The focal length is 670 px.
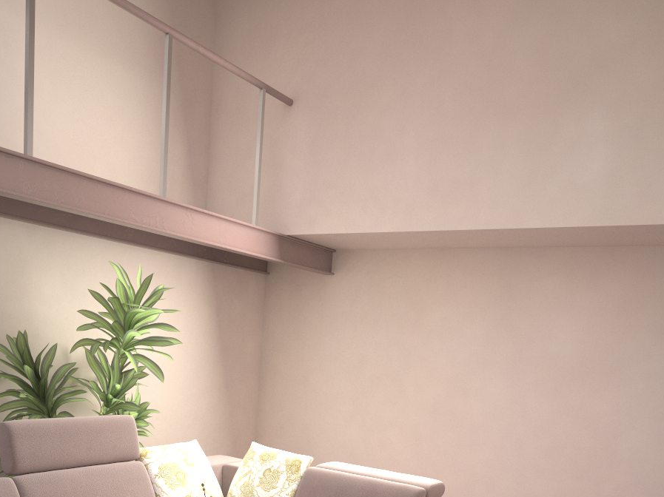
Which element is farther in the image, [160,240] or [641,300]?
[160,240]

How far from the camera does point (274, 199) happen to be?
17.7ft

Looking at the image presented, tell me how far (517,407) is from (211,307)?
8.48 ft

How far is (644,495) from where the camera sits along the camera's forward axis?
417 centimetres

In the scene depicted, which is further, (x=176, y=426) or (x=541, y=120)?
(x=176, y=426)

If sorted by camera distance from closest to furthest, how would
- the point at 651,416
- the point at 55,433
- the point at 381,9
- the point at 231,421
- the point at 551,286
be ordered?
1. the point at 55,433
2. the point at 651,416
3. the point at 551,286
4. the point at 381,9
5. the point at 231,421

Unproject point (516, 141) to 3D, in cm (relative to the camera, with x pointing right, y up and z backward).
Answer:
(113, 63, -442)

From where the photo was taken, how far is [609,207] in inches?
159

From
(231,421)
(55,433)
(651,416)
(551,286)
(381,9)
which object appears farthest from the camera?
(231,421)

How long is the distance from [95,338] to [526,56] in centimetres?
329

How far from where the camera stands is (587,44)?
4291 millimetres

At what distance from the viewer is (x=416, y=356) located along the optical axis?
5270mm

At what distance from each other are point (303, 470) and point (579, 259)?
2396mm

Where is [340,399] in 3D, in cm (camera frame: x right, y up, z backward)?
(7, -125, -558)

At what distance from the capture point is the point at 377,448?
5311 mm

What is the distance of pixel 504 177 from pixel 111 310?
2.55 m

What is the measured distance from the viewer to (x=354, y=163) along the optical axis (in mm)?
5052

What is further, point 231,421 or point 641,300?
point 231,421

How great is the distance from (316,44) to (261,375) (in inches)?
105

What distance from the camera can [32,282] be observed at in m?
4.32

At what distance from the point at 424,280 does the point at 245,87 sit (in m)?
2.02

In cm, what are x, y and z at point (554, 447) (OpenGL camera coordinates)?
(158, -137, -455)

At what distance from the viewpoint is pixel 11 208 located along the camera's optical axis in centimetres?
424
